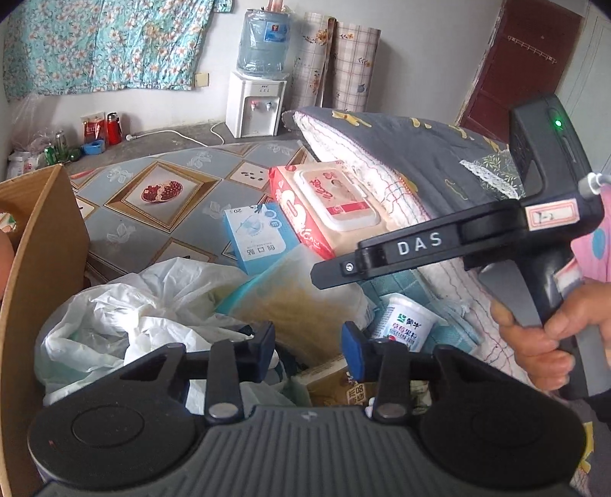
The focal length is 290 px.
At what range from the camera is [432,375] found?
8.6cm

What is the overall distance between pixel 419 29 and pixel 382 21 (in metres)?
0.338

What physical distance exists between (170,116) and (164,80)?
0.252 meters

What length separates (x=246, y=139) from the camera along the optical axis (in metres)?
1.477

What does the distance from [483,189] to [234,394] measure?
64.3 centimetres

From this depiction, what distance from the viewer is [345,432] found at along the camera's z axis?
0.174 feet

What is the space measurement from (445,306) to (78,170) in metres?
1.667

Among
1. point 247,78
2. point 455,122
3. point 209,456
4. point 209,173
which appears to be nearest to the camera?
point 209,456

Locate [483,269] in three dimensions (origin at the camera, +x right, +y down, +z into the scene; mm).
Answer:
(116, 7, 164)

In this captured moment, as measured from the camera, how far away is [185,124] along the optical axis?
1523 mm

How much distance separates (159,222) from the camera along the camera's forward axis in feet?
1.102

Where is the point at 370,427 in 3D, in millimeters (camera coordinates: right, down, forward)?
(14, 38, 54)

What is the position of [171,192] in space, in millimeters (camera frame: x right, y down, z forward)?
(-201, -97, 379)

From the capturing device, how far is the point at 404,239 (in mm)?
161

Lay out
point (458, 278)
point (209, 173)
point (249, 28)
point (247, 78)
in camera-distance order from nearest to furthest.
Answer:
1. point (458, 278)
2. point (209, 173)
3. point (249, 28)
4. point (247, 78)

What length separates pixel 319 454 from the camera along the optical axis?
4.7 centimetres

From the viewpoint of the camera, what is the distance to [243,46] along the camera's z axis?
45.81 inches

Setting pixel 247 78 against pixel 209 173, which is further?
pixel 247 78

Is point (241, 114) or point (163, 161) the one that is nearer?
point (163, 161)

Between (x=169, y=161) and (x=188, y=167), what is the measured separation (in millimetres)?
45

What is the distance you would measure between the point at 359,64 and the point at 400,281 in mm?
1619

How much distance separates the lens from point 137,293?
16.2cm

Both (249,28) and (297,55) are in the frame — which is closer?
(249,28)
